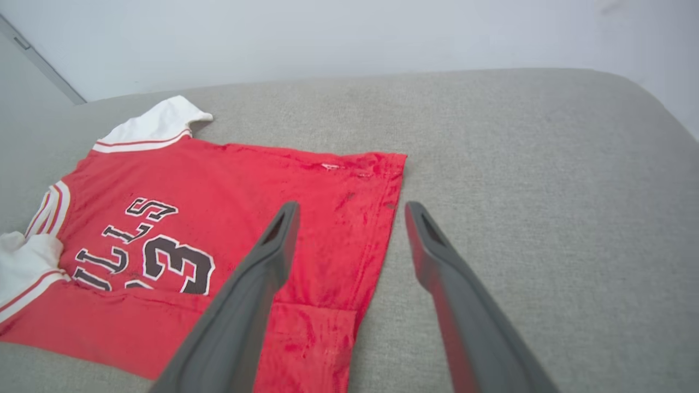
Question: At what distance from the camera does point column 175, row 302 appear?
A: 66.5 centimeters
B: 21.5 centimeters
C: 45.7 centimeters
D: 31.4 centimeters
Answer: B

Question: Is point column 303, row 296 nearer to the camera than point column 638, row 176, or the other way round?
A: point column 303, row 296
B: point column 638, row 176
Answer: A

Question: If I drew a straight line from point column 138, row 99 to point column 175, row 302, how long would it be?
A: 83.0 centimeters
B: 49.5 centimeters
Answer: B

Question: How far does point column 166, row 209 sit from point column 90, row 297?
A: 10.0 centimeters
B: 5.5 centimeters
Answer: A

